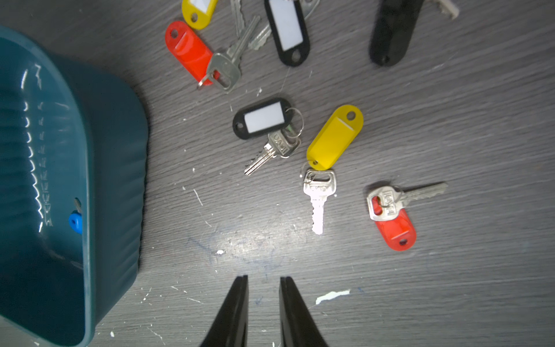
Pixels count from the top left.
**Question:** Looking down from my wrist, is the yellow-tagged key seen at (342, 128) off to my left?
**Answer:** no

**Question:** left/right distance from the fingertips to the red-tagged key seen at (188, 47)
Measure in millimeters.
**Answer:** left 64 millimeters

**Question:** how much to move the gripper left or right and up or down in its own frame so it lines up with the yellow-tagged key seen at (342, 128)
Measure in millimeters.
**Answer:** right 51 millimeters and up 53 millimeters

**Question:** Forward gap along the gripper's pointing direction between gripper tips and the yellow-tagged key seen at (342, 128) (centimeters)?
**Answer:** 7.7 centimeters

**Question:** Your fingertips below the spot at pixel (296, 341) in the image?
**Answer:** no

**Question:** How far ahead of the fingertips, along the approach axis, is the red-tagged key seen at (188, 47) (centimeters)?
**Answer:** 10.9 centimeters

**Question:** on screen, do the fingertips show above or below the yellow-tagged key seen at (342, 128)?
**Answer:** below

